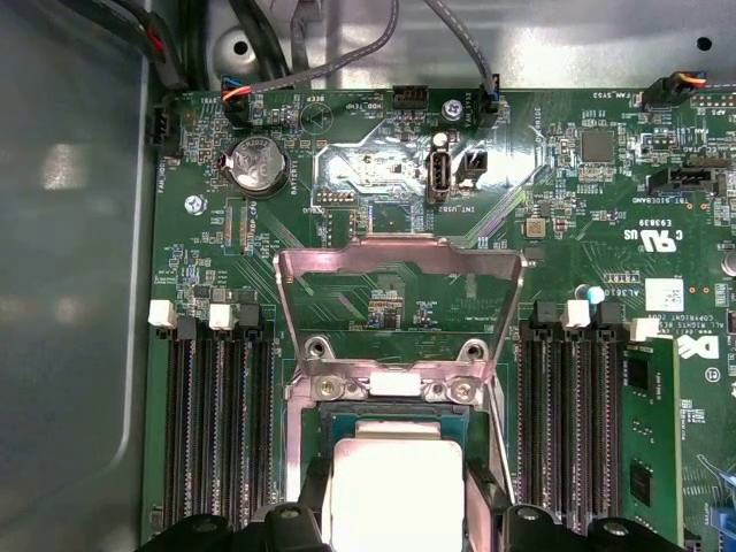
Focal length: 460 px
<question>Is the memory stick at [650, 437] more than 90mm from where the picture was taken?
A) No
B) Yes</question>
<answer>B</answer>
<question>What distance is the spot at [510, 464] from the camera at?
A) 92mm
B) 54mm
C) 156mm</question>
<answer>C</answer>
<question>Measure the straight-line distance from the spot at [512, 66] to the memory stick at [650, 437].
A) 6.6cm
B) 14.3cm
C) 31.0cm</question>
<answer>B</answer>
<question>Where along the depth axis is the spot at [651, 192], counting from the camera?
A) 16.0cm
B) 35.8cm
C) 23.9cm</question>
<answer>A</answer>
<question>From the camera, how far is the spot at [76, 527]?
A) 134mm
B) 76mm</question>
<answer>A</answer>
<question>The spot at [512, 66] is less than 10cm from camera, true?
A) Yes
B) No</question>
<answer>B</answer>
